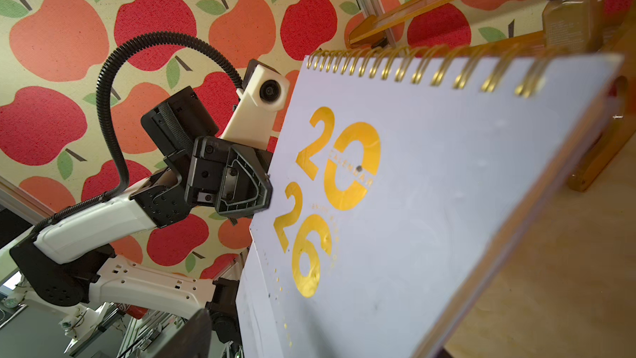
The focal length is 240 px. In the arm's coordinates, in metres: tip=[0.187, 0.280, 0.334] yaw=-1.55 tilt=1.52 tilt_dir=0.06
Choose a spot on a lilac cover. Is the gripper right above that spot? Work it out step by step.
Lilac cover: pixel (416, 221)
Going straight down, the gripper lands at: (318, 341)
Error right in the picture: about 0.054 m
Error up in the picture: about -0.004 m
Picture right, in the arm's axes = (cos(yaw), sin(yaw)) = (cos(-1.55), sin(-1.55)) = (0.021, -1.000)
Picture up, in the arm's axes = (-sin(yaw), cos(yaw)) = (1.000, 0.021)
Move = error right * picture right + error up * picture up = 0.054 * (0.021, -1.000) + (-0.004) * (1.000, 0.021) = (-0.003, -0.054) m
Target = tip + move = (0.187, 0.280) + (-0.003, -0.054) = (0.184, 0.226) m
Distance to move = sqrt((-0.003)^2 + (-0.054)^2) = 0.054 m
Lined up (within 0.02 m)? 0.054 >= 0.02, so no
